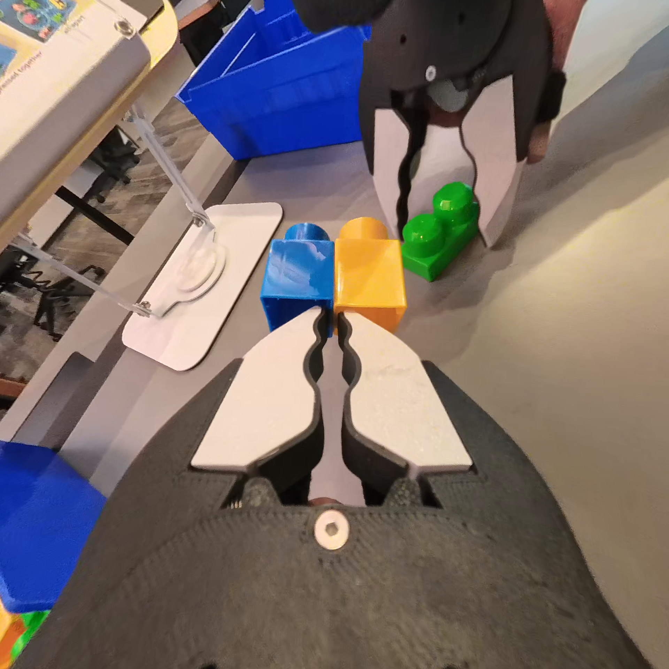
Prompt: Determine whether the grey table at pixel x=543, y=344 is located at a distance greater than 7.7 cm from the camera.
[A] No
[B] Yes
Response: [B] Yes

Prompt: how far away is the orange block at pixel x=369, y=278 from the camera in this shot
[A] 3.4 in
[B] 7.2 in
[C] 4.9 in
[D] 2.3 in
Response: [C] 4.9 in

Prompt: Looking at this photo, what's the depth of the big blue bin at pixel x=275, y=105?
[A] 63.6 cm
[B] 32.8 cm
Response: [B] 32.8 cm

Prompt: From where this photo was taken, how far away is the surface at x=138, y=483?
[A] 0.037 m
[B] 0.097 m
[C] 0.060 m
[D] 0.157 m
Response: [C] 0.060 m

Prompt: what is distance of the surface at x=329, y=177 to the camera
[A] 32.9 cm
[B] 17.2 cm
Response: [A] 32.9 cm

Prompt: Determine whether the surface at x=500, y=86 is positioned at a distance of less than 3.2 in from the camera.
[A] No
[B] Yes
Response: [A] No

